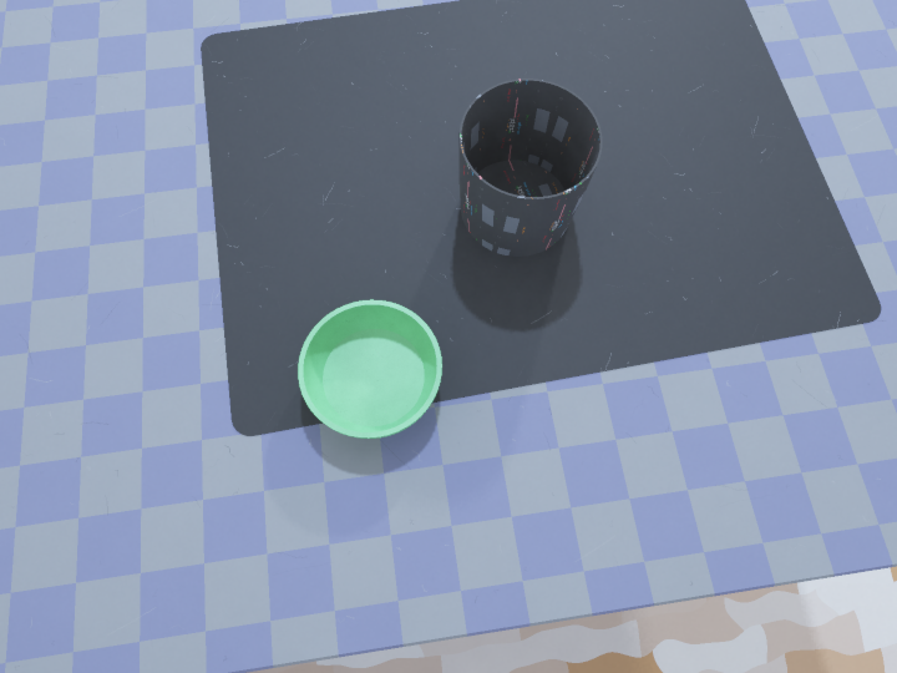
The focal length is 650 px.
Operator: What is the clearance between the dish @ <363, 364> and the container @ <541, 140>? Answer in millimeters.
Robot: 90 millimetres
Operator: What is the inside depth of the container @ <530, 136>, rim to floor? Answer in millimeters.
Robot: 95 millimetres
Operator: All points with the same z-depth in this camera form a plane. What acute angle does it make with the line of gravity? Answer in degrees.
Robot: 71°
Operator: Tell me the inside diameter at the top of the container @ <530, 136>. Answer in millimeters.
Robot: 100 millimetres
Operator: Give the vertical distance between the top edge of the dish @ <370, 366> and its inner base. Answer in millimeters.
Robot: 27 millimetres
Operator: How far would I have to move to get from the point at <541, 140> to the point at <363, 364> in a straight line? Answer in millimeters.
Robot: 238 millimetres
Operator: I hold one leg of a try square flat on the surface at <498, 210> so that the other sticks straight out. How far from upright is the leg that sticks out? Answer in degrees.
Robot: 88°
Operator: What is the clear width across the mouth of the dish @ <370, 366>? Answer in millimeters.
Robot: 98 millimetres
